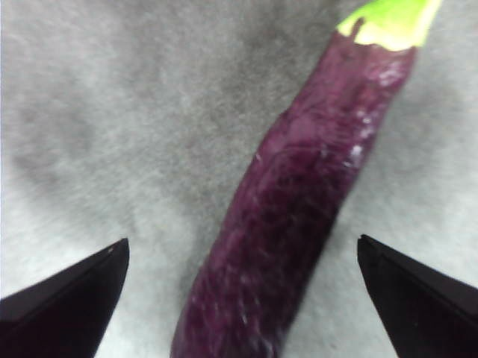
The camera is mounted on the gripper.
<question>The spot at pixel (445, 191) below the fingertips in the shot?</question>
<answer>No.</answer>
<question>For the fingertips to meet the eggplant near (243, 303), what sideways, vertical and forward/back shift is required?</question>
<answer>Left: 0.0 inches; down: 0.3 inches; back: 0.9 inches.</answer>
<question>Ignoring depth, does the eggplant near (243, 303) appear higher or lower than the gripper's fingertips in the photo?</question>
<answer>Lower.</answer>
